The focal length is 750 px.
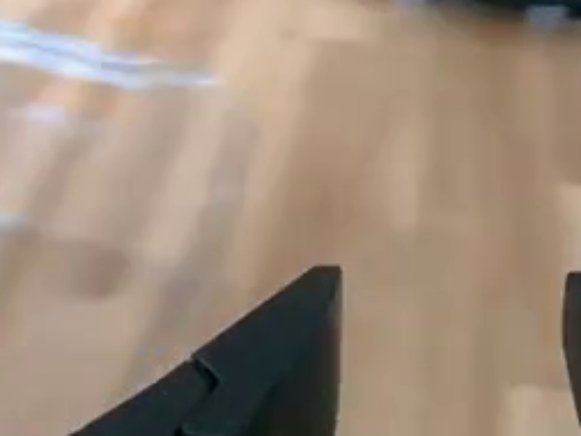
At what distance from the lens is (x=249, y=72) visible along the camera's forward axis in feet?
1.585

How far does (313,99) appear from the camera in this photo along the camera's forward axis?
1.539 ft

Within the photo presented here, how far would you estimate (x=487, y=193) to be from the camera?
0.421 meters

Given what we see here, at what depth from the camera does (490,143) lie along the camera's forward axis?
1.486 feet

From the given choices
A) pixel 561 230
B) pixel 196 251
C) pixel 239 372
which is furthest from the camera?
pixel 561 230

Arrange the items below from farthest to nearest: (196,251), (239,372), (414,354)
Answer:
1. (196,251)
2. (414,354)
3. (239,372)

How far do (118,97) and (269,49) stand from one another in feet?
0.355

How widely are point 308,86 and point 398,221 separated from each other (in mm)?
125

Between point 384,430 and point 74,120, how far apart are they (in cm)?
24.8

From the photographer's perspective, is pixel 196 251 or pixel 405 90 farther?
pixel 405 90

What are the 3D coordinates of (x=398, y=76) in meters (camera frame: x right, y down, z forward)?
(0.074, -0.096, 0.495)

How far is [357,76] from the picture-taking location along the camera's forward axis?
0.491 meters

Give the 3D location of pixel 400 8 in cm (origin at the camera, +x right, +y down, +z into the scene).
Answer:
(8.5, -16.1, 55.6)

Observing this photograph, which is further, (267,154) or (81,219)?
(267,154)

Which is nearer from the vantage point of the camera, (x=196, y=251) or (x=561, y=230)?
(x=196, y=251)

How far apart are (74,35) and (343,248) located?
0.239m

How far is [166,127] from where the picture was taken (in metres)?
0.441

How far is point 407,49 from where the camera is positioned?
0.518m

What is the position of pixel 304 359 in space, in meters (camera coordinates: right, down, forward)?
(0.002, 0.014, 0.078)

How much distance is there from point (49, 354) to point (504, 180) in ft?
0.849

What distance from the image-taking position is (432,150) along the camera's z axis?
44.4cm

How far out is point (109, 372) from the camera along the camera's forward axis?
12.91 inches

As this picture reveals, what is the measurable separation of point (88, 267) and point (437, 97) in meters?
0.245
